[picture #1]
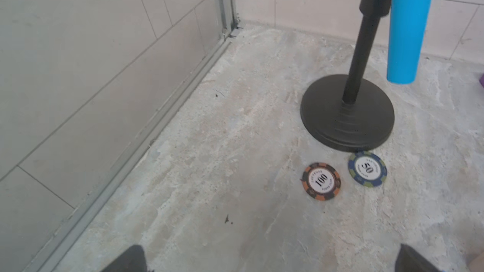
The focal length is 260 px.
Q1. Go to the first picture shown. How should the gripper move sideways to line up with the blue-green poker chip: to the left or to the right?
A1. right

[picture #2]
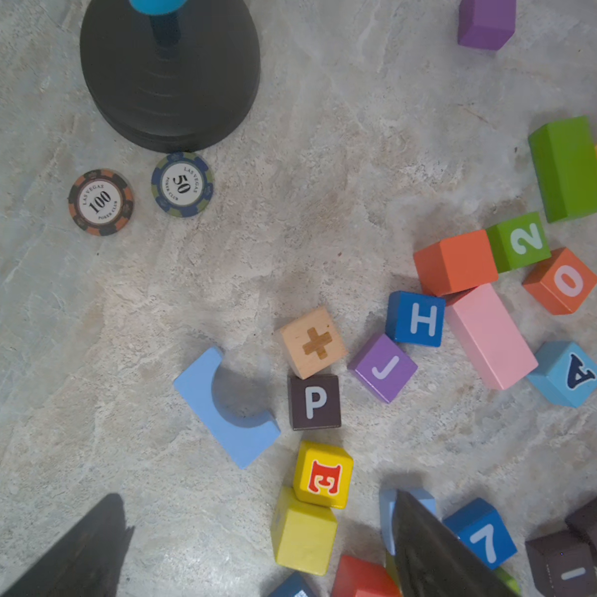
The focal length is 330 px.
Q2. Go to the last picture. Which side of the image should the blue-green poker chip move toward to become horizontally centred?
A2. right

